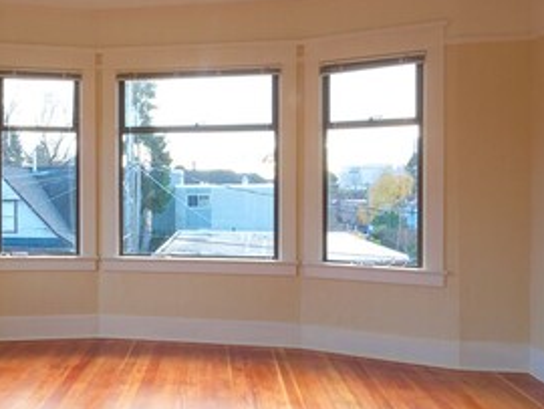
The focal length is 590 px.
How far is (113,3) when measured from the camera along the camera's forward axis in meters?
4.52

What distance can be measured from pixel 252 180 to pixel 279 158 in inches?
10.9

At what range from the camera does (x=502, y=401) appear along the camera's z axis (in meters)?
3.91

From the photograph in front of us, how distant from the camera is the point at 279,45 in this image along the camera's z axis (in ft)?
15.5

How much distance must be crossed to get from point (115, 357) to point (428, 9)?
3.33m

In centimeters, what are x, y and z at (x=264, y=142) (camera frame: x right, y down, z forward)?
(-10, -50, 484)

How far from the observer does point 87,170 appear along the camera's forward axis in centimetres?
464

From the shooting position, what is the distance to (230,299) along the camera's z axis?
482cm

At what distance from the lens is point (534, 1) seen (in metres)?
4.41

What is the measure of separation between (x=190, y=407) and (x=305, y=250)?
175 cm

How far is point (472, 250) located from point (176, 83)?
250 centimetres

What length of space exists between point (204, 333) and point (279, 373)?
2.92ft

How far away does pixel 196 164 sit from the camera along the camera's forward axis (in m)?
4.84

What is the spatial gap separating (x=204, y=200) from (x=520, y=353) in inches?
96.1

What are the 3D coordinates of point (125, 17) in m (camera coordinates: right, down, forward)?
(-1.21, -1.54, 4.69)

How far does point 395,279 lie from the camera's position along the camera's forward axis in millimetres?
4572

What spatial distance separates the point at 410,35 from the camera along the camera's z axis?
4.48 m

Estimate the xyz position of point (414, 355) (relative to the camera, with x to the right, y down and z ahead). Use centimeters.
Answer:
(94, 107, 457)
